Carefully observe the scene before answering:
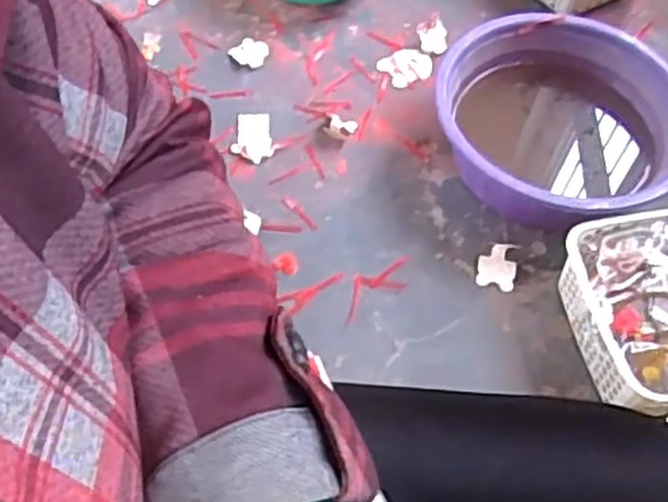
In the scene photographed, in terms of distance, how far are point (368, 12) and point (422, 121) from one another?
22.6cm

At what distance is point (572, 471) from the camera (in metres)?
0.381

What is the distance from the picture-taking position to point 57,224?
0.210 metres

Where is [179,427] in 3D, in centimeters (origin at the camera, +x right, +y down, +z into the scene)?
(-4.9, 5.5, 24.8)

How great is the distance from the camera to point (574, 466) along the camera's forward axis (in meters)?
0.382

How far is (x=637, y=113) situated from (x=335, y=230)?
1.345 feet

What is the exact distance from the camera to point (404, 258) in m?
0.905

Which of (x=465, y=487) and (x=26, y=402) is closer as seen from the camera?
(x=26, y=402)

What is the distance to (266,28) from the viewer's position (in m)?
1.088

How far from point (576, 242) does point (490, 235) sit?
4.74 inches

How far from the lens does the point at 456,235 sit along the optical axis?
0.927 meters

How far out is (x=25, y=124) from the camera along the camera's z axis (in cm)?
19.1

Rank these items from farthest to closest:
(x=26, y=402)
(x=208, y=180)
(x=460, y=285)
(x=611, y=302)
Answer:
1. (x=460, y=285)
2. (x=611, y=302)
3. (x=208, y=180)
4. (x=26, y=402)

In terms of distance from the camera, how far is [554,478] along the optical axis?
1.253ft

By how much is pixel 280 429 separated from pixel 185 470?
3.2cm

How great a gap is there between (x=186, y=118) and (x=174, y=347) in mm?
107

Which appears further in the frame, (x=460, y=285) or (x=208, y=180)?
(x=460, y=285)

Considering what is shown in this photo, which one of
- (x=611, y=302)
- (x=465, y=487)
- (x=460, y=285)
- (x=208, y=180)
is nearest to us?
(x=208, y=180)

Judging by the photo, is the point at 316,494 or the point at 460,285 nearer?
the point at 316,494

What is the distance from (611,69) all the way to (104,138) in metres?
0.844

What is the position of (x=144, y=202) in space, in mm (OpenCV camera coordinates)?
(-72, -19, 286)

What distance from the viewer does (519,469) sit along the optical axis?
384mm

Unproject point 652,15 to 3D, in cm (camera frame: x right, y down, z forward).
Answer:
(46.0, -34.4, 112.3)
